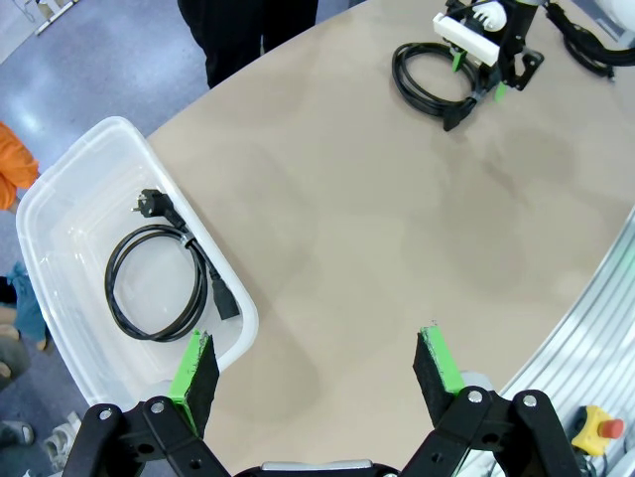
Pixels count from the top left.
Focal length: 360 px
> Quick one: depth of the point at <311, 321>?
around 42.4 centimetres
> Quick one: depth of the point at <374, 390>?
around 40.0 centimetres
> Quick one: depth of the point at <420, 33>?
around 53.0 centimetres
> Quick one: depth of the point at <72, 354>?
around 31.4 centimetres
> Quick one: depth of the point at <412, 109>?
around 49.0 centimetres
> Quick one: depth of the point at <125, 240>?
around 43.2 centimetres
> Checking: how far is the point at <616, 296> from the point at <125, 240>?
around 88.5 centimetres
